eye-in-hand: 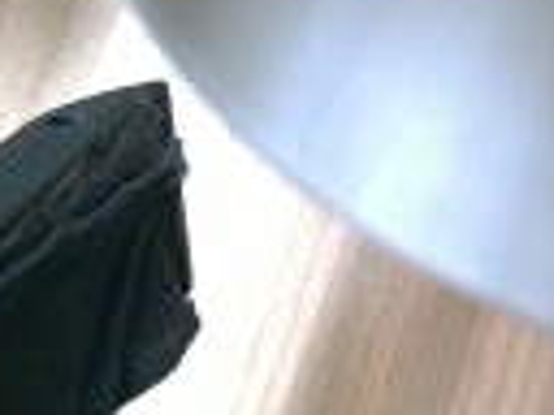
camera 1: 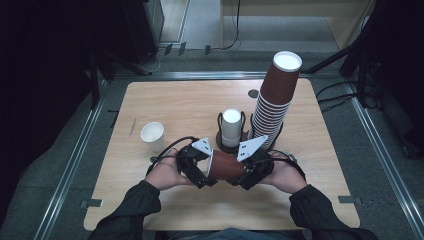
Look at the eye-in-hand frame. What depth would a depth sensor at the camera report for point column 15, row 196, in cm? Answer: 8.1
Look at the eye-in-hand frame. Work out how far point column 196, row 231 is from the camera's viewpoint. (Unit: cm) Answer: 16.9
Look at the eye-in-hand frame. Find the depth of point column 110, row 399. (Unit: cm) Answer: 9.0
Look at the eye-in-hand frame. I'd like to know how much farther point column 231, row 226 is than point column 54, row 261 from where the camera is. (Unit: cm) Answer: 8.7
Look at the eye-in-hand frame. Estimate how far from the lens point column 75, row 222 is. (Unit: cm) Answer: 8.4
